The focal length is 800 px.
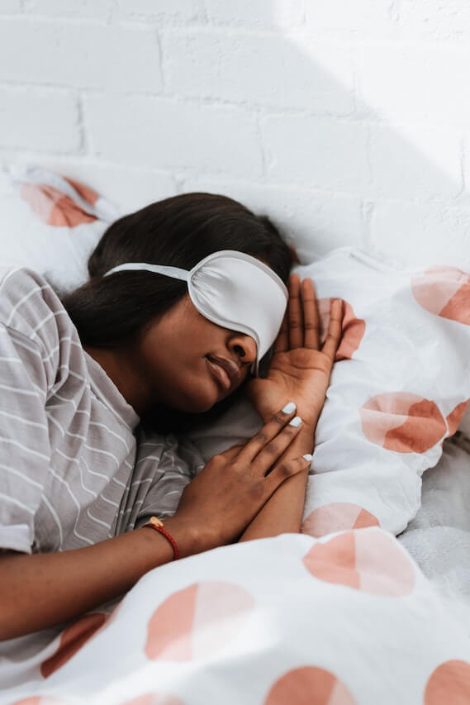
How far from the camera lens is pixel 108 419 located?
42.6 inches

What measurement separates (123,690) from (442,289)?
73cm

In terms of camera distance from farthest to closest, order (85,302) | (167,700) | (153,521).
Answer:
(85,302) → (153,521) → (167,700)

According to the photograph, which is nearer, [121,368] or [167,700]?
[167,700]

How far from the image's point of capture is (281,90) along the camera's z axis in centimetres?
120

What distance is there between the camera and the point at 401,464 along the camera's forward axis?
1.06 meters

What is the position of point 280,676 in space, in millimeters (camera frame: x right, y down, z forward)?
(39, 276, 679)

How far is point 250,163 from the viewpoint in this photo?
129 centimetres

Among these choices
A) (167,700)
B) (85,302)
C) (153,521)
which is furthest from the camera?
(85,302)

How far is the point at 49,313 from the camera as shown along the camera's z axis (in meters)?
0.98

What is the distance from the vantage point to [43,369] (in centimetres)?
93

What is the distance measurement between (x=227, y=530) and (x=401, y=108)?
25.2 inches

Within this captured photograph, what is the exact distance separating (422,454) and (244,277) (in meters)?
0.35

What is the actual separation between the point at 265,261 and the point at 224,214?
9cm

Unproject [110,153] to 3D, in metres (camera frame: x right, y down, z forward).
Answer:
(-0.22, -0.34, 1.38)

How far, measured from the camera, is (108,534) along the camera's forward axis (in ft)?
3.38

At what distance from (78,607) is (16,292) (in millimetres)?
377

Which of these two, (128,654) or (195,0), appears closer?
(128,654)

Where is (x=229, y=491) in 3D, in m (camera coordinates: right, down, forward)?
(-0.01, 0.18, 1.03)

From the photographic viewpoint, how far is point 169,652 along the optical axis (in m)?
0.70

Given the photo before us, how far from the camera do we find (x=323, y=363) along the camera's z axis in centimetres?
117

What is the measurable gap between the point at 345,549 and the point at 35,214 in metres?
0.84

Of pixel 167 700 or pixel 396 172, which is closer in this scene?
pixel 167 700
